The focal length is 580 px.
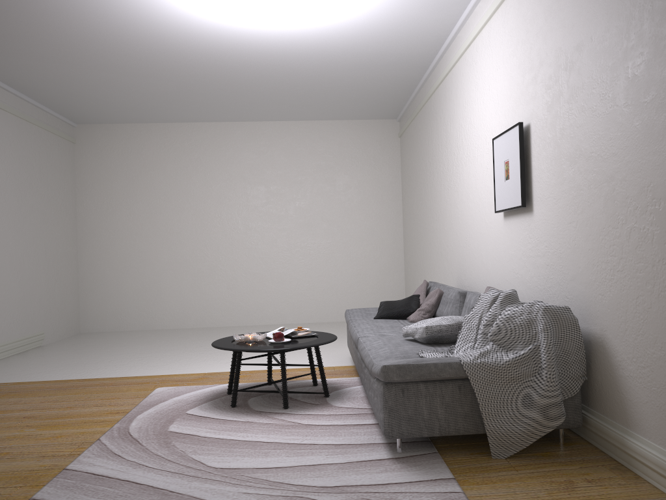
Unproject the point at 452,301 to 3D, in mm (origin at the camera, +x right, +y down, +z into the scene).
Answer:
(778, 407, 4652)

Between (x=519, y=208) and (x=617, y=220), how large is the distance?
121 centimetres

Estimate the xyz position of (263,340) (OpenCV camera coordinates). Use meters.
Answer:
(-0.71, 0.68, 4.40)

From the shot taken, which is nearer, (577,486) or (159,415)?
(577,486)

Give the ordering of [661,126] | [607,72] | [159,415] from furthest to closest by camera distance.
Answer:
[159,415], [607,72], [661,126]

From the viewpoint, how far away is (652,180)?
2.51m

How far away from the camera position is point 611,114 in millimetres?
2833

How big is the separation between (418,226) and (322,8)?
143 inches

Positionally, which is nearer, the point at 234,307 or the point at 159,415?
the point at 159,415

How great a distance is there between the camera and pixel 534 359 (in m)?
3.00

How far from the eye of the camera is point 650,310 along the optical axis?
2.57m

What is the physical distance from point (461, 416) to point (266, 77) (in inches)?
201

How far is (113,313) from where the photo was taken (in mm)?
8920

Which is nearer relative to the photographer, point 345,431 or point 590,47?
point 590,47

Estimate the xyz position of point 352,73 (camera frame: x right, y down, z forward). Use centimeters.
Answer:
(-5, -210, 685)

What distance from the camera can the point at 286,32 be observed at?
18.1ft

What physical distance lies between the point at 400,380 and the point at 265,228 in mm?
6465

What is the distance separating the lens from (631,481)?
2606 millimetres

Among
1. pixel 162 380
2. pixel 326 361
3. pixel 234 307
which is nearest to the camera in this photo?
pixel 162 380

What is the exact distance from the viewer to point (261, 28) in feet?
17.7

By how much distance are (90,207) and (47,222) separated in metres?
1.05

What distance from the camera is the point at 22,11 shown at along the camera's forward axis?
4.85 meters

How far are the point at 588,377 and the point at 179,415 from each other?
2620 mm
